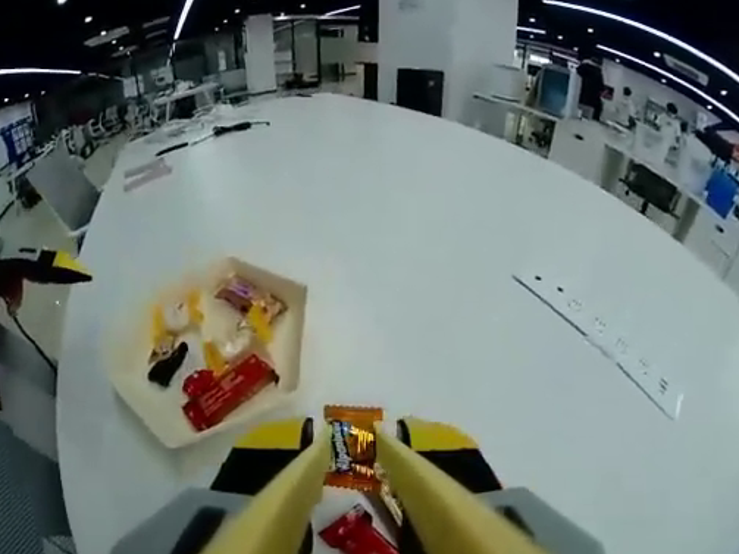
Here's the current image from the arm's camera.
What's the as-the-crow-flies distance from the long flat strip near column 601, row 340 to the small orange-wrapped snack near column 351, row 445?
about 33.8 centimetres
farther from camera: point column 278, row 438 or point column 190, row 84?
point column 190, row 84
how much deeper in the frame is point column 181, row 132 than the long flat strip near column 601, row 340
about 70.2 centimetres
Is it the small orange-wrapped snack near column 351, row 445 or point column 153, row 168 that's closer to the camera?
the small orange-wrapped snack near column 351, row 445
